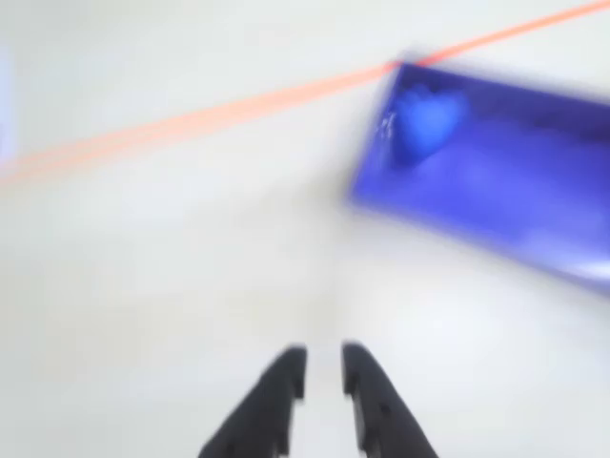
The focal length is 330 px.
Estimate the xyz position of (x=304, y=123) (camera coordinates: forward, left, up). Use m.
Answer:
(0.298, -0.024, 0.114)

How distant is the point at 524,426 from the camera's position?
204mm

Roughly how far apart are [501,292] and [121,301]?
290mm

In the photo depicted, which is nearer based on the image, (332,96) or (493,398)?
(493,398)

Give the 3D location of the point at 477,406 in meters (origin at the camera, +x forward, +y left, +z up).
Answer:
(0.212, -0.127, -0.100)

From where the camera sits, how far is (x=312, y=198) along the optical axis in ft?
0.903

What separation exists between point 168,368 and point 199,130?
0.215m

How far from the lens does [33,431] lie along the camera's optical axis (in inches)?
9.86

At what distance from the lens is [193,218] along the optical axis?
11.37 inches

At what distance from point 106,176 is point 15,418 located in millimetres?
216

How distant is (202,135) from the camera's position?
0.314 m

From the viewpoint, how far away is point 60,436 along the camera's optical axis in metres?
0.246

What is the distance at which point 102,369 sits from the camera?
259mm

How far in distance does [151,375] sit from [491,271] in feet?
0.857

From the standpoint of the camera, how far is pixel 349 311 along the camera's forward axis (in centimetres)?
24.4

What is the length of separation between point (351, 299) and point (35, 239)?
11.44 inches

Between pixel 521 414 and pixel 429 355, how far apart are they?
0.062 metres

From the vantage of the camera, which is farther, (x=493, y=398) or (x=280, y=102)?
(x=280, y=102)

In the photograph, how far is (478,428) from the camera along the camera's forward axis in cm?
20.7

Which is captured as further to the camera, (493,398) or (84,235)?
(84,235)

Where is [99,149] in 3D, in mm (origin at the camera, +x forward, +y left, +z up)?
(327, 176, 100)
